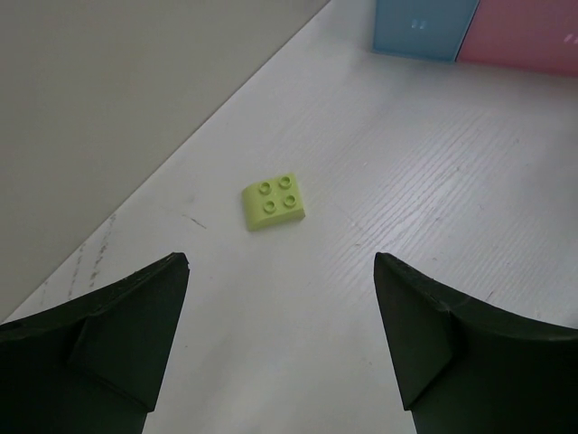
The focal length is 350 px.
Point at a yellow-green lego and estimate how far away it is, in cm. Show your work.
Position in the image: (272, 201)
Endpoints: (244, 209), (300, 194)
Apparent span = sqrt((300 - 244)^2 + (209 - 194)^2) = 58 px
True span: about 4.6 cm
Depth = focal length * true span / apparent span = 350 * 4.6 / 58 = 27.8 cm
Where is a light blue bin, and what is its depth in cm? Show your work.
Position in the image: (420, 29)
Endpoints: (375, 30), (466, 30)
Apparent span = 466 - 375 = 91 px
True span: about 7.2 cm
Depth = focal length * true span / apparent span = 350 * 7.2 / 91 = 27.7 cm
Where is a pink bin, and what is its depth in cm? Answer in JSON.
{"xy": [517, 33], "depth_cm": 26.7}
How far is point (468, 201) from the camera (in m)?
0.271
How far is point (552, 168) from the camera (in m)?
0.269
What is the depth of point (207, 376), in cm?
25.9
